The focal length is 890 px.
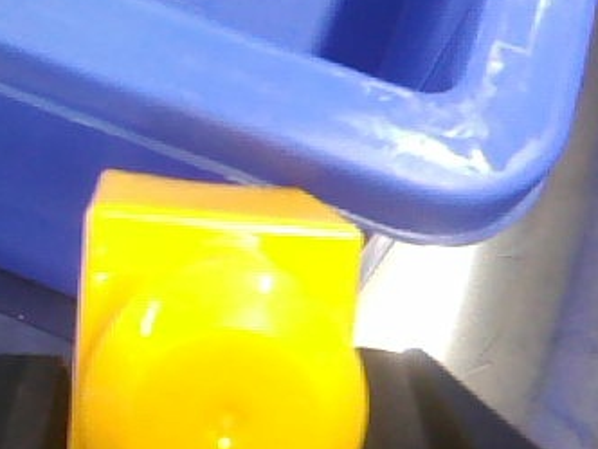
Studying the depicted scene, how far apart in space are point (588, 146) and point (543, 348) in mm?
85

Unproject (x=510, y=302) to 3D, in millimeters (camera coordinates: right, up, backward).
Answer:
(70, -26, -313)

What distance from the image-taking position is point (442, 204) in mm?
134

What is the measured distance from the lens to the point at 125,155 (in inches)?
7.32

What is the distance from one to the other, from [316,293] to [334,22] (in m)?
0.26

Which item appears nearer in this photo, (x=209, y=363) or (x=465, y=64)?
(x=209, y=363)

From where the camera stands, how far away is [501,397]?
0.974ft

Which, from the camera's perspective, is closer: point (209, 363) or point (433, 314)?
point (209, 363)

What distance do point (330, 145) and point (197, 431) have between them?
0.06 m

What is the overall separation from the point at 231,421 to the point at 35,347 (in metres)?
0.20

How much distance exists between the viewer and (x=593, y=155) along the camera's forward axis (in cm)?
34.5

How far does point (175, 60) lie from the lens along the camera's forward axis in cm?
13.7

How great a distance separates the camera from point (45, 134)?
0.19 metres

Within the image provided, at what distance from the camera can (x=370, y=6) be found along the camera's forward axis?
35.1cm

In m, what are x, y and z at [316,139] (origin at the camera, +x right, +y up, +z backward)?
(0.002, 0.013, -0.134)

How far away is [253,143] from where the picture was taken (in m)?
0.14

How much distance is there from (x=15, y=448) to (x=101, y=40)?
6.9cm

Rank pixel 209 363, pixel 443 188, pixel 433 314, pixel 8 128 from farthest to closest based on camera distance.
pixel 433 314
pixel 8 128
pixel 443 188
pixel 209 363

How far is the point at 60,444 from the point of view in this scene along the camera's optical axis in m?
0.10

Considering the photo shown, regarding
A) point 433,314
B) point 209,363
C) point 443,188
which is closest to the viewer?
point 209,363

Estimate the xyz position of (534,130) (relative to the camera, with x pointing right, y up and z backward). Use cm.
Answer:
(3.5, 1.4, -13.9)

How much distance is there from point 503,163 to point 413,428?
0.05m

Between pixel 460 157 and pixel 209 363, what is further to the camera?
pixel 460 157
